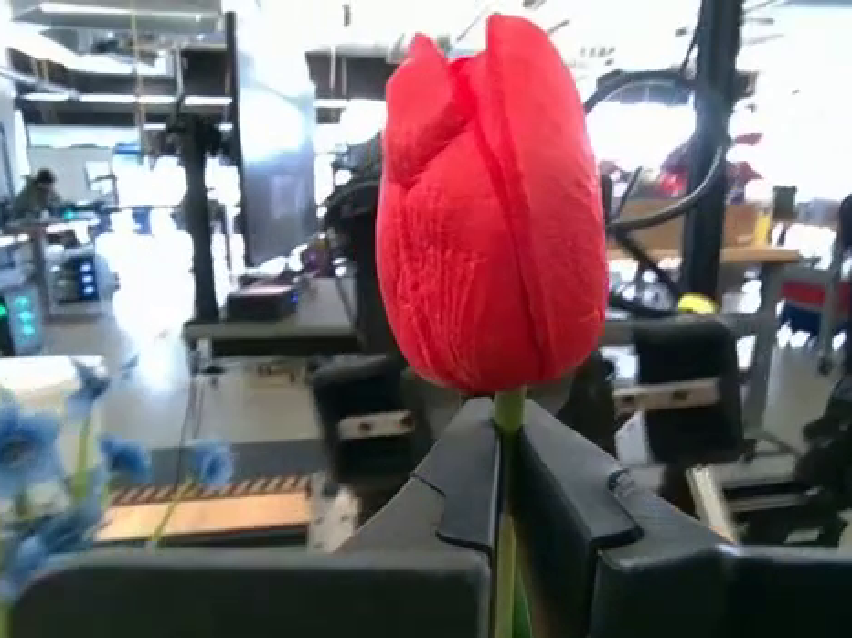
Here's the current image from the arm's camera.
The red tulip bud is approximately 1.3 in in width.
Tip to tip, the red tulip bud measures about 1.9 in.
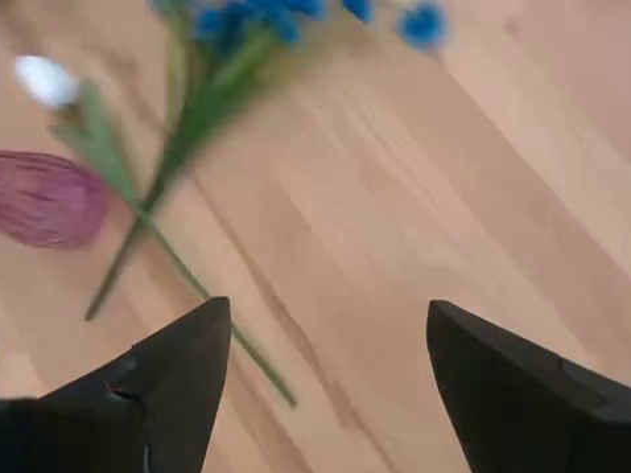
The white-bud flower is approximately 1.2 in in width.
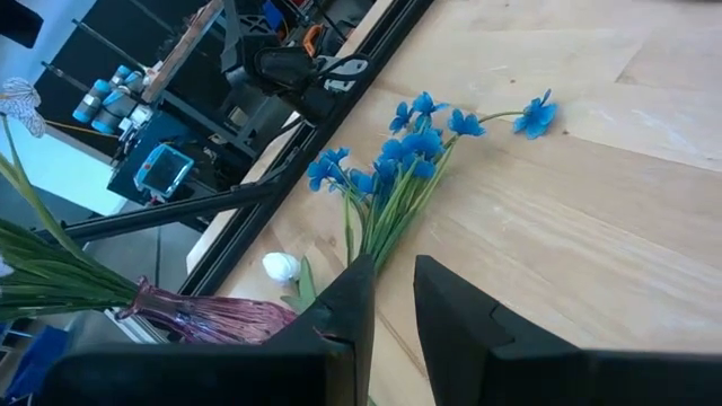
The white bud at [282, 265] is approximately 1.4 in in width.
